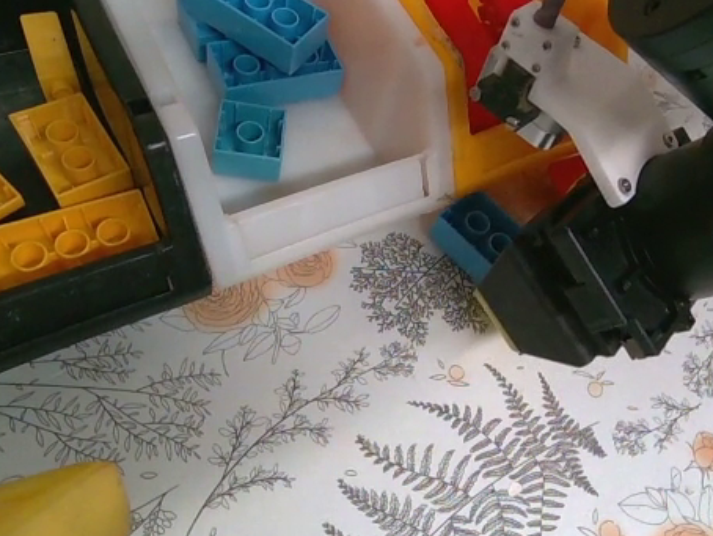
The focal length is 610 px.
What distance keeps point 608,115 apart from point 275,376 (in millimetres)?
175

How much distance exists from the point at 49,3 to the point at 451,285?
23.5cm

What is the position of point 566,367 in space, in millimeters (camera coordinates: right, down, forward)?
(106, 50, 300)

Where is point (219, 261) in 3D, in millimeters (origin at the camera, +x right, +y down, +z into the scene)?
(-55, -3, 252)

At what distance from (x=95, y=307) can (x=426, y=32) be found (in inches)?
7.08

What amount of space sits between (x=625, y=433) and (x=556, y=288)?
10.4cm

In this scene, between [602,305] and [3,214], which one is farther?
[3,214]

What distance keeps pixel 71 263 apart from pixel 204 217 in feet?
0.204

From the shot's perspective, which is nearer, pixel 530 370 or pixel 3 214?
pixel 3 214

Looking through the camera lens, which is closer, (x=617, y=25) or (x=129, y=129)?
(x=617, y=25)

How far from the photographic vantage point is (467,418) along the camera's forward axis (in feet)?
0.920

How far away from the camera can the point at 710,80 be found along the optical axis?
0.438ft

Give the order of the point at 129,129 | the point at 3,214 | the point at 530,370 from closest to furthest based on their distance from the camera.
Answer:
1. the point at 129,129
2. the point at 3,214
3. the point at 530,370

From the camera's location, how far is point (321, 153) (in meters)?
0.328

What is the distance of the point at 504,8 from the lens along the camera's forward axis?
32.4 cm

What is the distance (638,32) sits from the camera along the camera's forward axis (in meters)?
0.136

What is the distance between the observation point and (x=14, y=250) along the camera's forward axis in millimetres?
255

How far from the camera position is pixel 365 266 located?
306mm

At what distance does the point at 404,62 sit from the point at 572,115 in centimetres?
9.5

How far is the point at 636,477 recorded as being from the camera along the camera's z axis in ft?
0.922

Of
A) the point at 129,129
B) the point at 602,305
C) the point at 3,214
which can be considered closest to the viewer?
the point at 602,305

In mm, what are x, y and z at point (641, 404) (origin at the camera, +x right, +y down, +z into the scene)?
(145, 70, 298)

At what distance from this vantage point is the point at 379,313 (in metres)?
0.296
